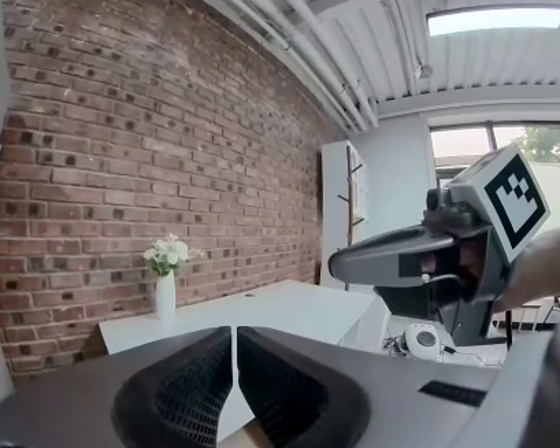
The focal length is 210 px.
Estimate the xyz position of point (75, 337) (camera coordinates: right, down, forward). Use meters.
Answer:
(-0.671, 0.401, 0.434)

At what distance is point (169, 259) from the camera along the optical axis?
595mm

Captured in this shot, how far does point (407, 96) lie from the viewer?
2585mm

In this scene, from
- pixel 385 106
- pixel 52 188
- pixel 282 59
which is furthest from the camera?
pixel 385 106

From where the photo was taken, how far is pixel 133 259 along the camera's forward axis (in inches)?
25.10

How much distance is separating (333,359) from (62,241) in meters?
0.782

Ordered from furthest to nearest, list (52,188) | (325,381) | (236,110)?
(236,110), (52,188), (325,381)

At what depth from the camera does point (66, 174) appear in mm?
435

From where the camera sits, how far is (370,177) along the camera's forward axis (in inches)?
115.94

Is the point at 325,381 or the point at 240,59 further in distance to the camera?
the point at 240,59

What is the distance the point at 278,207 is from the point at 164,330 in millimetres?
1058

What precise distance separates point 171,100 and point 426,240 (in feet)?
3.322

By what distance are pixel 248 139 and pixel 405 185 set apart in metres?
2.436

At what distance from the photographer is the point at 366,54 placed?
1.858 metres

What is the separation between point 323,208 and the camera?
1.952 metres

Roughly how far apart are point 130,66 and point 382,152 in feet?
10.189

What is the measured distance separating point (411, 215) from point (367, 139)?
1.258 meters

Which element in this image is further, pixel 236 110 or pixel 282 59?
pixel 282 59

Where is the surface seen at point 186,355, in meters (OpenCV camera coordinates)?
(-0.036, 0.054, 0.070)

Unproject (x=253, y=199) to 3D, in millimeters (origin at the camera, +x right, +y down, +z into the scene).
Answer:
(-153, -149, 1230)

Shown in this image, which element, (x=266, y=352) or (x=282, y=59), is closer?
(x=266, y=352)

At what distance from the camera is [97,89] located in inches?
19.30

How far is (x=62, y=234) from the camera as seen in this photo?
1.405 ft
